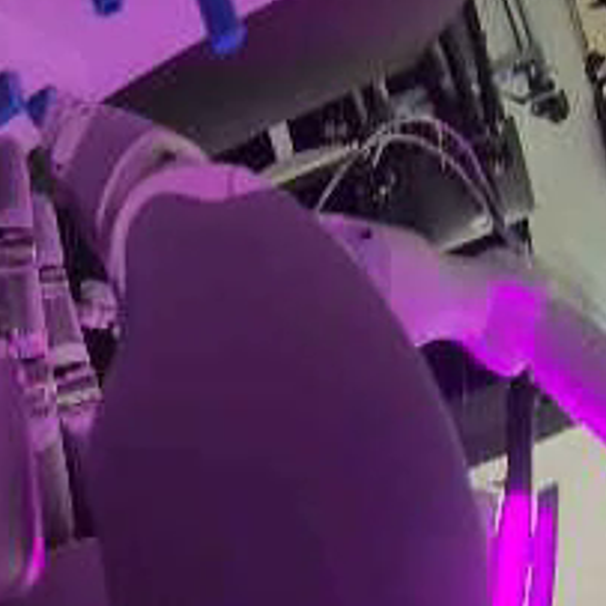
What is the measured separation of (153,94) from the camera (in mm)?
313

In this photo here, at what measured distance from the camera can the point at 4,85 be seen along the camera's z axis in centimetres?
15.2

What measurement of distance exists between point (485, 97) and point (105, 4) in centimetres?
66.4

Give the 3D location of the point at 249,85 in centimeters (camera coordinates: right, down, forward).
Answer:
(-4.9, -18.8, 41.5)

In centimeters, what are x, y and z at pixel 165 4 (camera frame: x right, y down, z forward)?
(-6.6, -13.4, 19.2)

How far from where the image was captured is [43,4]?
0.131m

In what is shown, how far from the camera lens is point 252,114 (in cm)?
54.2

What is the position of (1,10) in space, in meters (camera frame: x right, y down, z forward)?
(-0.116, -0.103, 0.117)

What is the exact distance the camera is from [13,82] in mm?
156

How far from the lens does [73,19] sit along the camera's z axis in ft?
0.504

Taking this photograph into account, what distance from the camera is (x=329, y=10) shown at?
0.324 m

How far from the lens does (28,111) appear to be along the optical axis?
0.193m

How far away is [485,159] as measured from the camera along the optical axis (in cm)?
65.9
